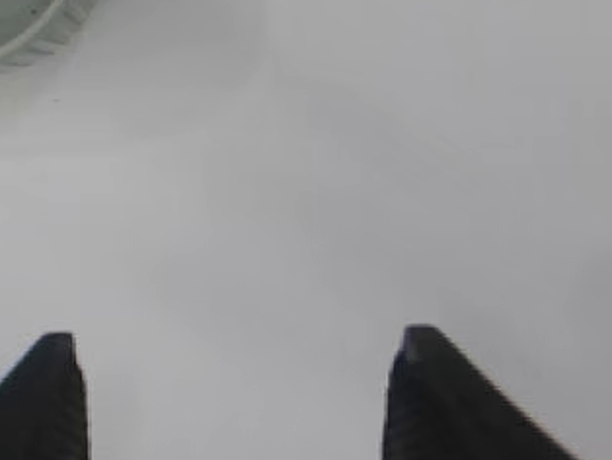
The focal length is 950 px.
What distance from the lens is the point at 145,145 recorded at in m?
0.308

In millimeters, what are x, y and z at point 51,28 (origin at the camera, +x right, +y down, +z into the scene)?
(-60, -48, 221)

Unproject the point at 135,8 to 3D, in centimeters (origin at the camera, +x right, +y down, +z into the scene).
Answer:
(-5.6, -7.2, 30.5)

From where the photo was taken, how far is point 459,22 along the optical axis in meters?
0.312

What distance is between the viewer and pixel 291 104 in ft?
1.017

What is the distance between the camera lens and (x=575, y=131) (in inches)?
12.45

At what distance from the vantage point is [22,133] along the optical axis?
0.305 meters

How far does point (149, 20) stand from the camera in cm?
30.6

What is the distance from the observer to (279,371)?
0.315m

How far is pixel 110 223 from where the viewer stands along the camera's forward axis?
30.9cm

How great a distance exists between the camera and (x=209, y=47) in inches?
12.11

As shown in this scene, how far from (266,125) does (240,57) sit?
2.4 centimetres

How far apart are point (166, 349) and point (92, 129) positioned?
7.6 centimetres

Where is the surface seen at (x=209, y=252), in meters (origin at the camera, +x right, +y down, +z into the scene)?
(-0.031, 0.007, 0.311)

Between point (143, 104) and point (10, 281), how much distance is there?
0.072 m

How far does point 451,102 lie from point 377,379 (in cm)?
9.3

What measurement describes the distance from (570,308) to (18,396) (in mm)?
249

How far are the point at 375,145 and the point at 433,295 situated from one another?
52 mm
